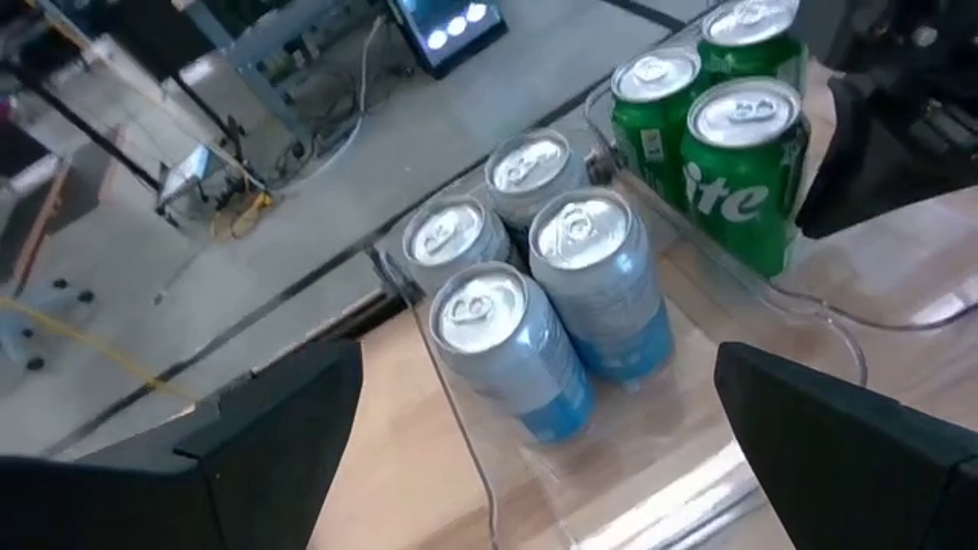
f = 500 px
After a quarter turn counterclockwise, is the green soda can near (749, 48) above or below the silver-topped can near (592, 257)? above
A mislabeled point sits on the green soda can near (749, 48) although it was supposed to mark the silver-topped can near (592, 257). Is the mistake an offset to the right or left? right
